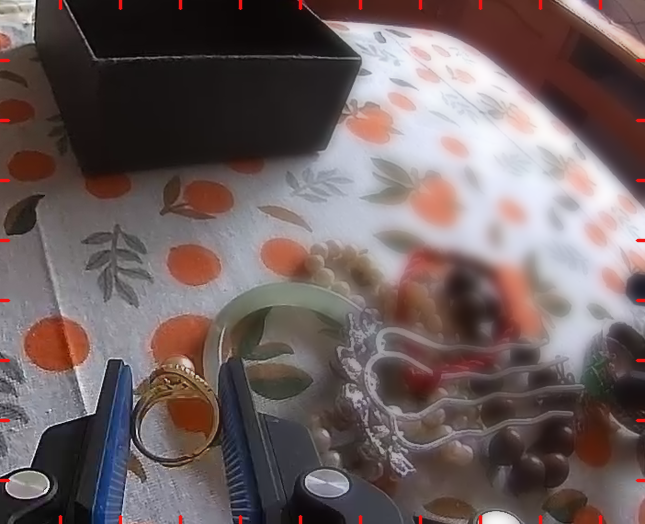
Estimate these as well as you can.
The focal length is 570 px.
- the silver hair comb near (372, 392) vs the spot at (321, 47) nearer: The silver hair comb near (372, 392)
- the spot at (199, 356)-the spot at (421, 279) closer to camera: The spot at (199, 356)
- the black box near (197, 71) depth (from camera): 0.205 meters
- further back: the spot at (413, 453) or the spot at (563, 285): The spot at (563, 285)
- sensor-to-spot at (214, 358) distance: 0.180 meters
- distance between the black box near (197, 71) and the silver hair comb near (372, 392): 0.133 meters
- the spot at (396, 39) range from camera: 0.442 meters
